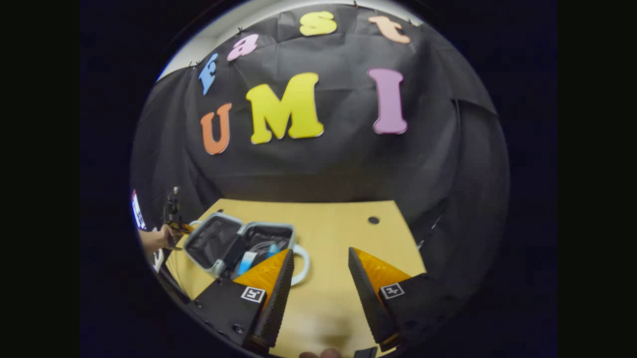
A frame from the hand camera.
Input: Of pixel (252, 294) and pixel (180, 237), which has the smaller depth?
Output: Pixel (252, 294) is closer.
Input: Of pixel (374, 111) and pixel (345, 271), which has the smaller depth?
Output: Pixel (345, 271) is closer.
Input: Of pixel (367, 289) and pixel (194, 249), which has the smaller depth?
Output: Pixel (367, 289) is closer.
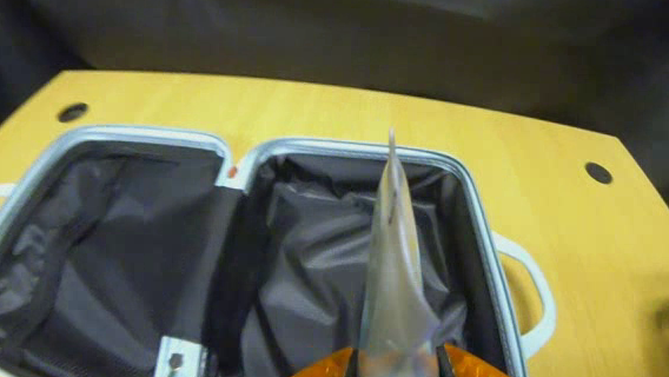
Input: Of pixel (275, 332) and pixel (609, 58), which has the smaller depth?
Output: Pixel (275, 332) is closer.
Input: Of pixel (474, 206) and pixel (495, 350), which has the smaller depth?
Output: Pixel (495, 350) is closer.
Input: Of pixel (220, 33) and pixel (348, 282), which has the smaller depth?
Output: Pixel (348, 282) is closer.
